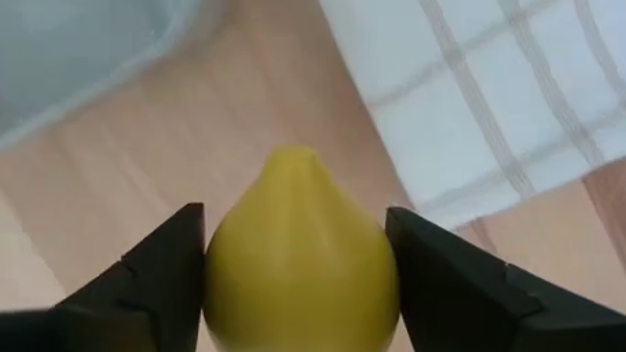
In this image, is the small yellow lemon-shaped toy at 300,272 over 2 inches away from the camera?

Yes.

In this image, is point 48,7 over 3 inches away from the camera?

Yes.

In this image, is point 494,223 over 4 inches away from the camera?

Yes.

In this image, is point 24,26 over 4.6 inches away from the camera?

Yes.

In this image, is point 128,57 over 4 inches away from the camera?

Yes.

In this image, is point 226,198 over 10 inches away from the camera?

No.

